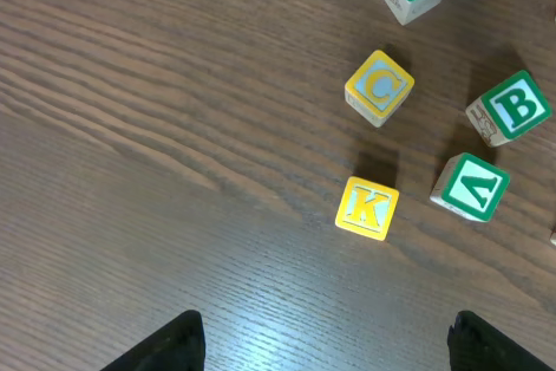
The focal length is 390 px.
- Taking horizontal pixel position as a number rising toward the right, does the yellow cube at pixel 370,199 score higher than the green-faced cube at pixel 471,183? Answer in JSON.
- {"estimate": "no"}
- Suppose a bug flipped the camera feed horizontally. Would the green-faced cube at pixel 471,183 then show up to the left or right of the yellow cube at pixel 370,199? Answer in JSON.
- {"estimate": "left"}
